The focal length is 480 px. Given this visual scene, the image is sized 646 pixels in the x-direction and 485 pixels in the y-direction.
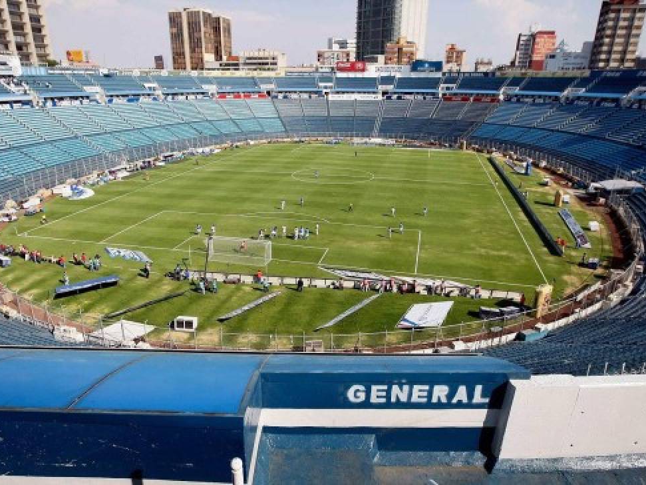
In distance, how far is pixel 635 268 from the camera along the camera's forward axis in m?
31.7

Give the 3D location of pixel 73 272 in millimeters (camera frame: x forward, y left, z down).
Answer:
(31211, 16681, 2023)

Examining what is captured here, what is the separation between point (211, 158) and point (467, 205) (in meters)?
39.5

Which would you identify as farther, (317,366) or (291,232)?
(291,232)

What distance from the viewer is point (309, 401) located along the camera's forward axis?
792 cm

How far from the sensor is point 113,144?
67.4 metres

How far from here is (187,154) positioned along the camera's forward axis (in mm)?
72789

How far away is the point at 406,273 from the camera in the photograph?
106ft

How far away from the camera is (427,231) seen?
40849mm

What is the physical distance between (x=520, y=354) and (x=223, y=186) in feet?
140

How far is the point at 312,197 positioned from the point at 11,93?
50.0 m

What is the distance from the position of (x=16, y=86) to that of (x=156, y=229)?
1924 inches

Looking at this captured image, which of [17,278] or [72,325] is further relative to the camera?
[17,278]

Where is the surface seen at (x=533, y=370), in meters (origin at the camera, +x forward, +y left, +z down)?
(12.37, -5.37, 3.28)

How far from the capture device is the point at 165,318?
25.7m

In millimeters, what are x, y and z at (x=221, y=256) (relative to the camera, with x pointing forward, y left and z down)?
(33728, 7237, 1021)

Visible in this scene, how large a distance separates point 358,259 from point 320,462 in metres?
27.0

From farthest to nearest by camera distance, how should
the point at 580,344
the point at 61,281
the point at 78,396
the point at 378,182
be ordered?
the point at 378,182
the point at 61,281
the point at 580,344
the point at 78,396

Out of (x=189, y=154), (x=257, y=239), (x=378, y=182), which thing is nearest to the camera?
(x=257, y=239)

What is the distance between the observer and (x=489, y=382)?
26.0 ft

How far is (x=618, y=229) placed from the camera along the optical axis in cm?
4224

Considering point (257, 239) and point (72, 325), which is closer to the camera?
point (72, 325)

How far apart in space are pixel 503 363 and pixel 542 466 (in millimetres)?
1733
